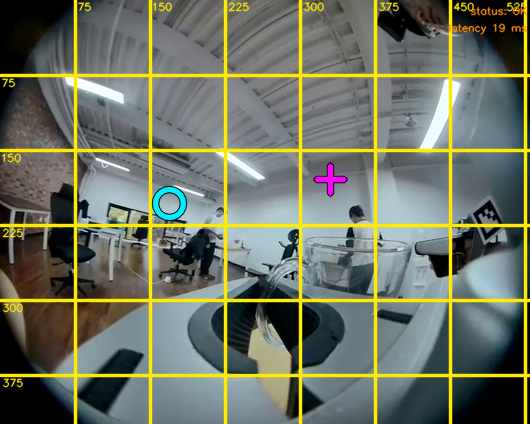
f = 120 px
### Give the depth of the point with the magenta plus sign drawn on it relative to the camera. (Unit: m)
The camera sees the point with the magenta plus sign drawn on it at a depth of 2.65m.

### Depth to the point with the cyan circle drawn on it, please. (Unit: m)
The point with the cyan circle drawn on it sits 4.43m from the camera.

